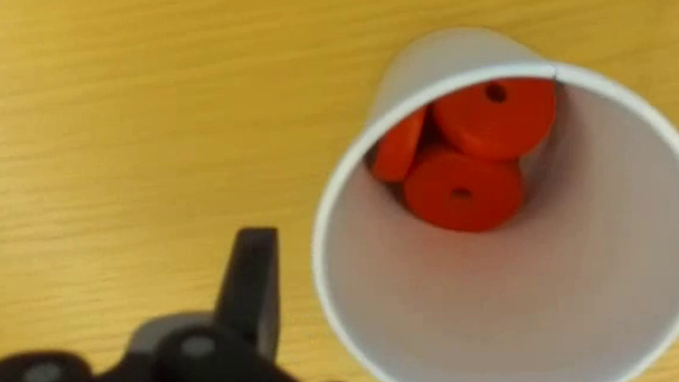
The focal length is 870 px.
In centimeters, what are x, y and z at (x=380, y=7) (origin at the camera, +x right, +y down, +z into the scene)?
(1.4, -6.0, 28.1)

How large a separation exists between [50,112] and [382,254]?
0.437ft

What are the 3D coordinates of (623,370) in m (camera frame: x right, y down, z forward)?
(0.067, 0.042, 0.208)

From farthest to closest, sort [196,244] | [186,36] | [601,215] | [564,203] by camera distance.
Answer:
[196,244], [186,36], [564,203], [601,215]

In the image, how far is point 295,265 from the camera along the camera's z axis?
0.320 m

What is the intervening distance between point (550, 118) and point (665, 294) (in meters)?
0.078

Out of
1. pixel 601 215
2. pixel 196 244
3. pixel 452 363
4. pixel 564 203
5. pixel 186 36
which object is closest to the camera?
pixel 452 363

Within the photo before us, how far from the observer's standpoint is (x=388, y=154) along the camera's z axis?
0.858 ft

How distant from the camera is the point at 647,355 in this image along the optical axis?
205 mm

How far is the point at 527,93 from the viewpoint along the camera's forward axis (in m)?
0.266

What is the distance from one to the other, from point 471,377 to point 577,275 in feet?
0.150

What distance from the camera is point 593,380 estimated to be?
21.2 cm

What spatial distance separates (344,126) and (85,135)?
0.090 metres

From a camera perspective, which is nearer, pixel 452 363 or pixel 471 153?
pixel 452 363

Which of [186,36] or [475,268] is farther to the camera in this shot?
[186,36]

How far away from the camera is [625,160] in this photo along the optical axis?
0.746 ft

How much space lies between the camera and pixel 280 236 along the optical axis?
315mm

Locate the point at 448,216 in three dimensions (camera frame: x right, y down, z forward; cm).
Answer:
(3.5, 0.8, 27.6)

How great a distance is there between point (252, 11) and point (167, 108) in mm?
45

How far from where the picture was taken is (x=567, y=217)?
0.262 m

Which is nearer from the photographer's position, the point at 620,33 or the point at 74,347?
the point at 620,33

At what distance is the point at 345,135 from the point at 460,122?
0.049 m

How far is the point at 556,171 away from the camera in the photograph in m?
0.280
